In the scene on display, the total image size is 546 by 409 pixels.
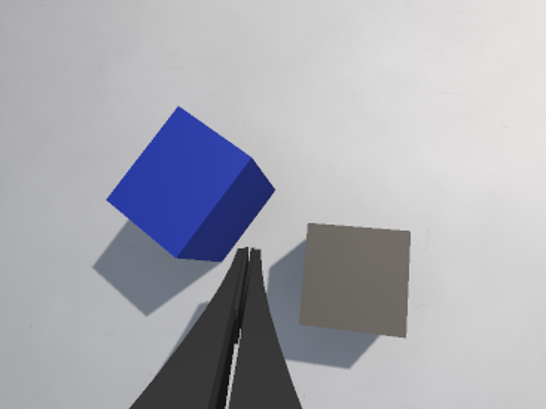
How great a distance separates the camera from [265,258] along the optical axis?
8.20 inches

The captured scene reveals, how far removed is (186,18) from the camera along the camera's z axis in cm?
24.4

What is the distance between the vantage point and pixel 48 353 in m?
0.219

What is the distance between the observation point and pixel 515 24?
8.20 inches

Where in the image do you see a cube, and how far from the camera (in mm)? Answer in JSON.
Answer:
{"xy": [356, 278], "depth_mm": 157}

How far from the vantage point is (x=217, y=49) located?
23.6 cm

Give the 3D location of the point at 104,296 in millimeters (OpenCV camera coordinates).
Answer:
(-98, 54, 220)

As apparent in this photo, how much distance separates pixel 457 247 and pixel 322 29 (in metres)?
0.148

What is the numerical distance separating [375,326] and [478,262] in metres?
0.076

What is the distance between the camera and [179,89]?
0.773 feet

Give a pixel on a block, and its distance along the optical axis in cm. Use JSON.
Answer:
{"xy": [192, 191], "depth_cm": 15.5}

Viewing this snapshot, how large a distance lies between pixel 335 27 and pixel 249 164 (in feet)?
0.405

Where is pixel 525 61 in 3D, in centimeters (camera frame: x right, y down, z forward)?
(13.7, -7.8, 20.4)

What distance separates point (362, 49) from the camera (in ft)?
0.724

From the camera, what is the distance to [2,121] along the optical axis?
0.832 ft
